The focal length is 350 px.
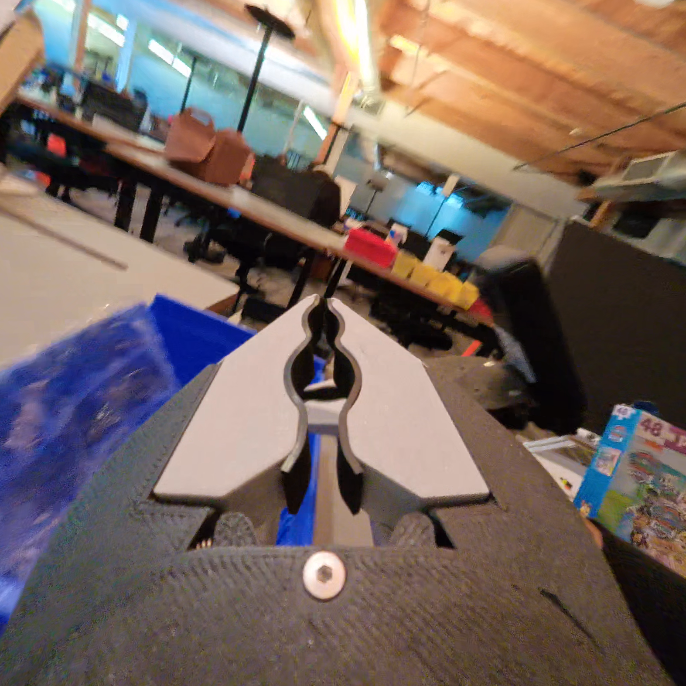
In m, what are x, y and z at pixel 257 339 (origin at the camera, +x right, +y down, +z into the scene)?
(-0.027, -0.001, 0.106)

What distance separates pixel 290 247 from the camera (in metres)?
1.84

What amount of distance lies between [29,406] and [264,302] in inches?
15.01

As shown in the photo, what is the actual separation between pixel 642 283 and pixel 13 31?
105.6cm

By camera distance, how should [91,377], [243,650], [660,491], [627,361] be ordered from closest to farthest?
1. [243,650]
2. [91,377]
3. [660,491]
4. [627,361]

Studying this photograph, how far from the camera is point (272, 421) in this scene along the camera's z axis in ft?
0.26

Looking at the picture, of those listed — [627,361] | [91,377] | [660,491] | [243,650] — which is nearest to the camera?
[243,650]

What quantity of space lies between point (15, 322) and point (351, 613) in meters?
0.48

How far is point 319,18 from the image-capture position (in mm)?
4237

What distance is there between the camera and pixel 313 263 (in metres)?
2.14

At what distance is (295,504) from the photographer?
7.6cm

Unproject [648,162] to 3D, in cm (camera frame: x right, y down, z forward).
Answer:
(361.2, -214.7, 428.1)

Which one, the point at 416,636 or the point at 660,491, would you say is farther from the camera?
the point at 660,491

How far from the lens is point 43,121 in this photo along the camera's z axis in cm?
171.8

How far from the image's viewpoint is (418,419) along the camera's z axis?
0.08m

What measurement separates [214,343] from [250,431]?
1.199ft

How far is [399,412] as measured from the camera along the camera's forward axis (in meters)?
0.08

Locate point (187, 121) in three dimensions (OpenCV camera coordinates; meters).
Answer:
(-0.824, -1.169, 1.796)

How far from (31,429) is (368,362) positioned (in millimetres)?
225

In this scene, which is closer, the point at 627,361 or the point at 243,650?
the point at 243,650

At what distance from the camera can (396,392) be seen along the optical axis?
3.49 inches

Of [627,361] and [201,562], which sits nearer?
[201,562]

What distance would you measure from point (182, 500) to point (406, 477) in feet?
0.14
